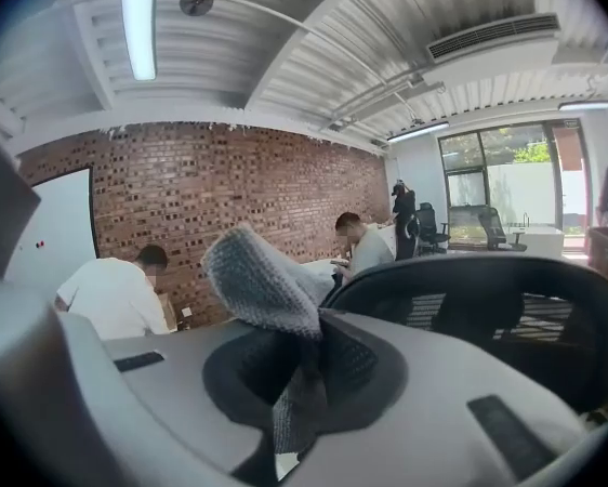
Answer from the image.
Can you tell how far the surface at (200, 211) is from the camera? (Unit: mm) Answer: 1488 millimeters
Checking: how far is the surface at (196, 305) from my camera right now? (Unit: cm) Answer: 152.2 centimeters
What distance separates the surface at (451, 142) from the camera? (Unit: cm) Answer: 223.3 centimeters
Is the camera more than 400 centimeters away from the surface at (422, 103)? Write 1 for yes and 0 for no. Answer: 0
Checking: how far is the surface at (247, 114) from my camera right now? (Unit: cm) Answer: 160.7 centimeters
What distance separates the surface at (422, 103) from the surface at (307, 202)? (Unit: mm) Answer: 2527 millimeters
